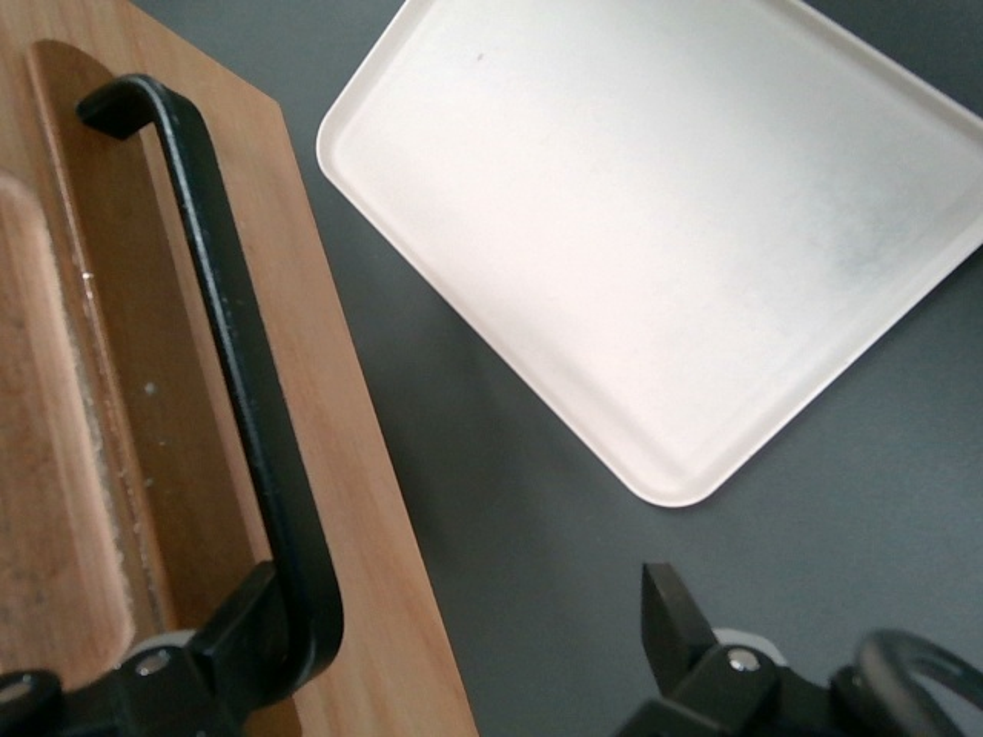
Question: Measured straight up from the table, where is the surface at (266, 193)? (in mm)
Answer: It's 194 mm up.

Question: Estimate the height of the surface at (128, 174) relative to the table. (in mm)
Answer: It's 251 mm up.

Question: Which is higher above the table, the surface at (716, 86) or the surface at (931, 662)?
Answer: The surface at (931, 662) is higher.

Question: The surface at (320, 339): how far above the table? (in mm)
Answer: It's 195 mm up.

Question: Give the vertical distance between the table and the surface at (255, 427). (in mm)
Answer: Its height is 264 mm.

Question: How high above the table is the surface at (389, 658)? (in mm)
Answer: Its height is 217 mm.

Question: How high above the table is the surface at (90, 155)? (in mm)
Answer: It's 260 mm up.

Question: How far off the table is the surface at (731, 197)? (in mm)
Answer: It's 0 mm up.

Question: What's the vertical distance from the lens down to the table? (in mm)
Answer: It's 376 mm up.

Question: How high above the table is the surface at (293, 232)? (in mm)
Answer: It's 187 mm up.

